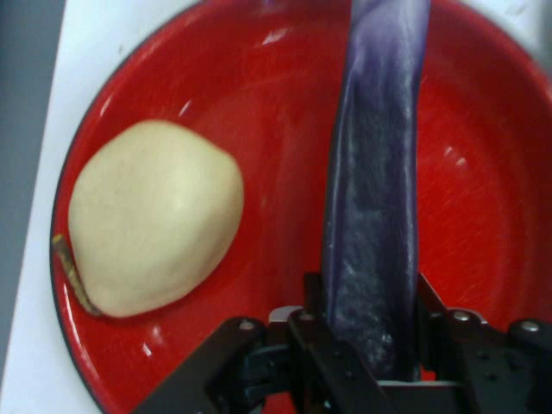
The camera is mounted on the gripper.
Q: Say the depth of the point at [82, 78].
a. 30.2cm
b. 60.8cm
c. 15.0cm
A: a. 30.2cm
Q: Say the depth of the point at [23, 290].
a. 59.8cm
b. 29.0cm
A: b. 29.0cm
Q: Say the depth of the point at [371, 225].
a. 10.0cm
b. 16.4cm
A: b. 16.4cm
Q: Say the depth of the point at [53, 132].
a. 46.2cm
b. 12.7cm
c. 19.6cm
d. 30.1cm
A: d. 30.1cm
Q: Say the depth of the point at [147, 240].
a. 22.5cm
b. 11.0cm
c. 45.7cm
d. 93.0cm
A: a. 22.5cm
Q: Say the depth of the point at [150, 137].
a. 11.3cm
b. 23.1cm
A: b. 23.1cm
Q: what's the real distance the point at [371, 225] to the point at [359, 210]
A: 0.6cm
Q: What's the length of the vector from the point at [53, 132] to the point at [23, 290]?
a. 14.6cm
b. 5.6cm
c. 9.0cm
A: c. 9.0cm
